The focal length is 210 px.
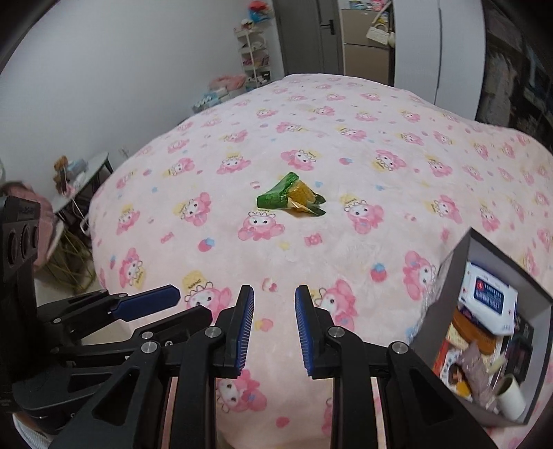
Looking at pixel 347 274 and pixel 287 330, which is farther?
pixel 347 274

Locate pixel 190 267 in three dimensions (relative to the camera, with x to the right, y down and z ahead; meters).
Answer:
(-0.148, 0.056, 0.356)

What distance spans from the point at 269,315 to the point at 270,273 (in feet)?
0.233

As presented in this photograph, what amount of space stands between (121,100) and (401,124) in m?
2.042

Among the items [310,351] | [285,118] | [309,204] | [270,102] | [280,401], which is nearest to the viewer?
[310,351]

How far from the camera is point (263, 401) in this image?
22.5 cm

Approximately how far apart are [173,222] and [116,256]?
17.3 centimetres

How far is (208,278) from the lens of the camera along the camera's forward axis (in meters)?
0.343

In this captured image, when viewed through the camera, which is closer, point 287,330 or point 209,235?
point 287,330

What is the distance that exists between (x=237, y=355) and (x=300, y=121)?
28.38 inches

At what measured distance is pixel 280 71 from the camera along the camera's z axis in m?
2.233

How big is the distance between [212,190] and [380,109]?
0.716m

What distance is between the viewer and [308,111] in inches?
27.09

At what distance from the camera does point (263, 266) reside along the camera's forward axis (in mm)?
349

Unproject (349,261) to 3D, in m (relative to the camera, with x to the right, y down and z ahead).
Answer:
(0.125, 0.042, 0.335)

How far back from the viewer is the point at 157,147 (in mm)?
675

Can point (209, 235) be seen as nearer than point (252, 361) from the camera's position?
No

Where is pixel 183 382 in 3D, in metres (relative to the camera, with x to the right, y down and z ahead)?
(-0.028, 0.045, 0.050)

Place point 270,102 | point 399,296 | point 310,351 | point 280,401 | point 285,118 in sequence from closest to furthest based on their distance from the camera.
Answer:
point 310,351
point 280,401
point 399,296
point 285,118
point 270,102

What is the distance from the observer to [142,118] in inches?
57.79

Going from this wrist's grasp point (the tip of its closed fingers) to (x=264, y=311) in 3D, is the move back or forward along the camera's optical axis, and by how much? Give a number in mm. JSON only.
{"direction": "forward", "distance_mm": 175}

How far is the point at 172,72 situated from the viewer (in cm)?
140.3

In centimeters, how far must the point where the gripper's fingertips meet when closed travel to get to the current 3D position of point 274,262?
22.2

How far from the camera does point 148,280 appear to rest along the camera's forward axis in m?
0.345

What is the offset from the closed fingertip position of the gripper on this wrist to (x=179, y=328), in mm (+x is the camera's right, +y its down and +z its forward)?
(-58, 19, -18)

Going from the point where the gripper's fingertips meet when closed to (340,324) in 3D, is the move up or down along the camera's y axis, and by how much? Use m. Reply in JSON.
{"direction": "down", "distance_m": 0.090}

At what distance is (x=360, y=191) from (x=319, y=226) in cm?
13.5
